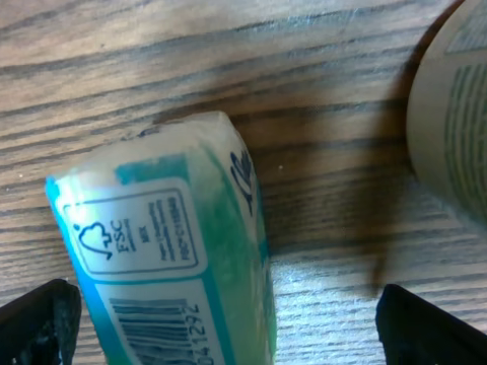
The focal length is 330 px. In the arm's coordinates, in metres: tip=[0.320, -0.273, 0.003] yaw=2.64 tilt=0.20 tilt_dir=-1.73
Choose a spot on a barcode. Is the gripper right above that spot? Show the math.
Barcode: at (157, 329)
Where the gripper would land: (224, 281)
Error right in the image ≈ -0.006 m
Error up in the image ≈ 0.025 m (measured parallel to the ground, though from here the point appears below the landing spot)
Image right, in the arm's axes = (cos(yaw), sin(yaw)) = (cos(2.64), sin(2.64)) = (-0.877, 0.481)
Image up, in the arm's axes = (-sin(yaw), cos(yaw)) = (-0.481, -0.877)
Move = error right × image right + error up × image up = -0.006 × (-0.877, 0.481) + 0.025 × (-0.481, -0.877) = (-0.007, -0.025) m
Goal = tip + move = (0.320, -0.273) + (-0.007, -0.025) = (0.313, -0.298) m
Distance to move = √((-0.007)² + (-0.025)²) = 0.026 m
Lined up (within 0.02 m)? 0.026 ≥ 0.02, so no
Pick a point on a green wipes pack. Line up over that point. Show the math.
Green wipes pack: at (157, 209)
Where the gripper would land: (224, 281)
Error right in the image ≈ -0.005 m
Error up in the image ≈ 0.044 m
Image right, in the arm's axes = (cos(yaw), sin(yaw)) = (cos(2.64), sin(2.64)) = (-0.877, 0.481)
Image up, in the arm's axes = (-sin(yaw), cos(yaw)) = (-0.481, -0.877)
Move = error right × image right + error up × image up = -0.005 × (-0.877, 0.481) + 0.044 × (-0.481, -0.877) = (-0.017, -0.041) m
Goal = tip + move = (0.320, -0.273) + (-0.017, -0.041) = (0.303, -0.314) m
Distance to move = √((-0.017)² + (-0.041)²) = 0.044 m
Lined up to begin with (within 0.02 m)? 0.044 ≥ 0.02, so no
